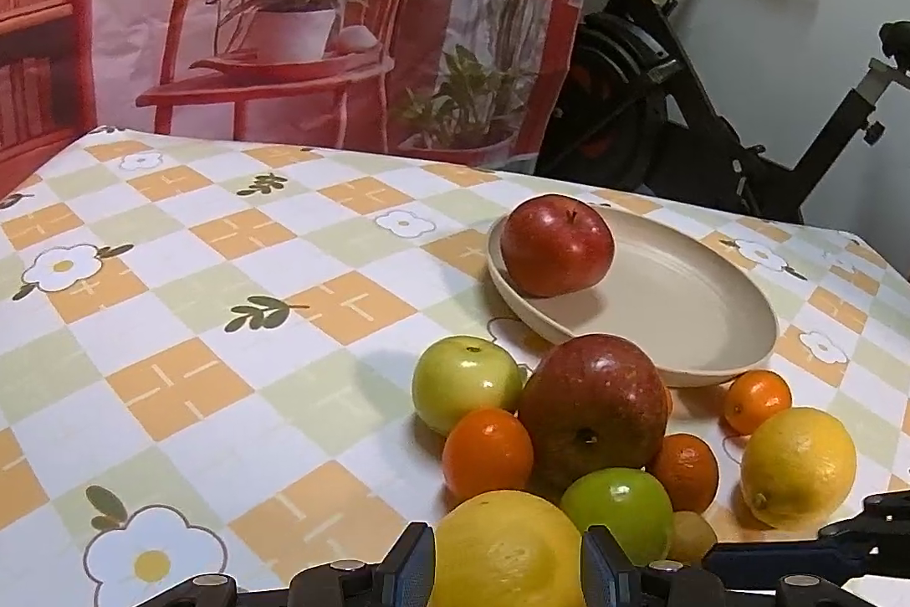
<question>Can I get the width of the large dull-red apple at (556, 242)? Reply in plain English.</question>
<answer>67 mm, roughly.</answer>
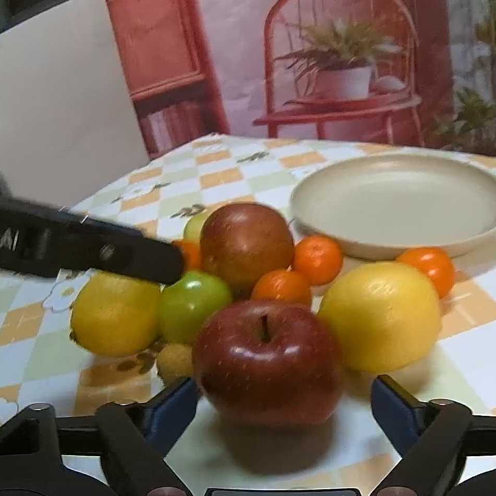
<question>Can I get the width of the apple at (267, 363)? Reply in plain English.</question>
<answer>64 mm, roughly.</answer>
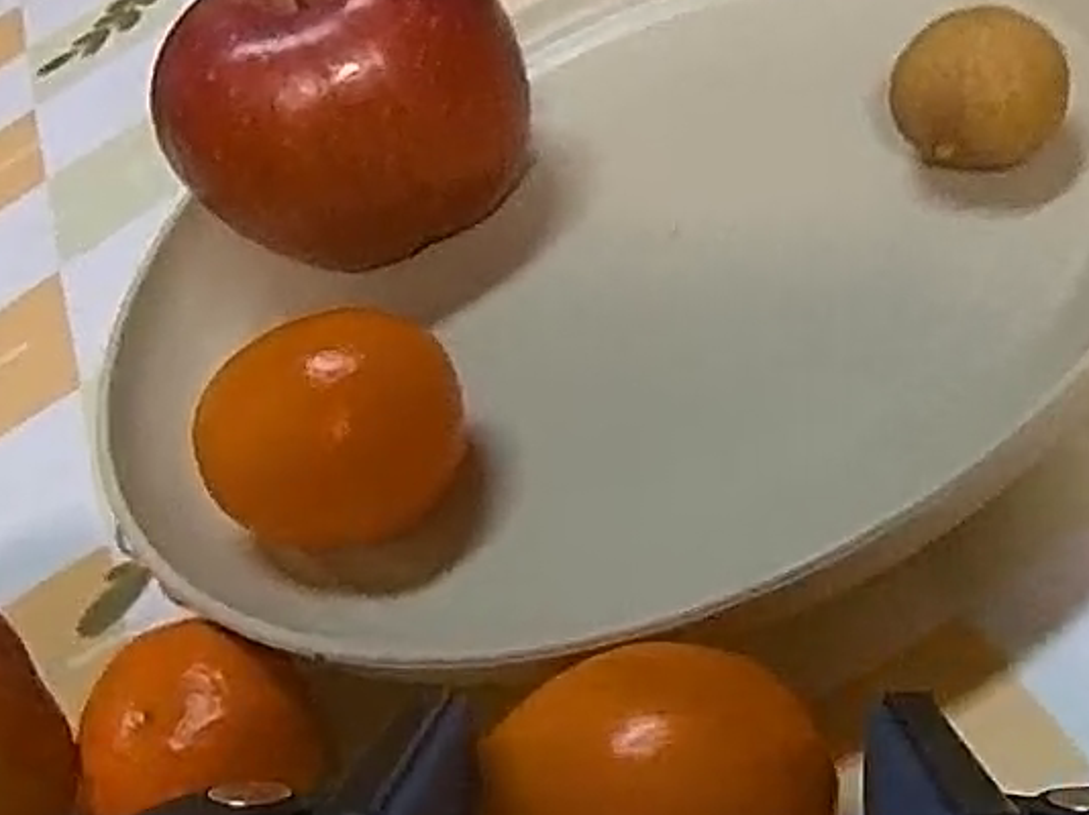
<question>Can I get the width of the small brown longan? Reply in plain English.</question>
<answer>29 mm, roughly.</answer>
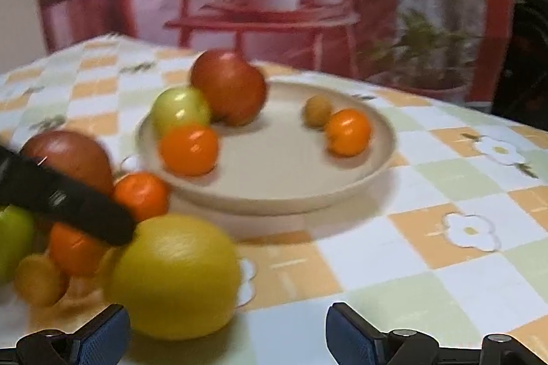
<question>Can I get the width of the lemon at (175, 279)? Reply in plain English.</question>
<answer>60 mm, roughly.</answer>
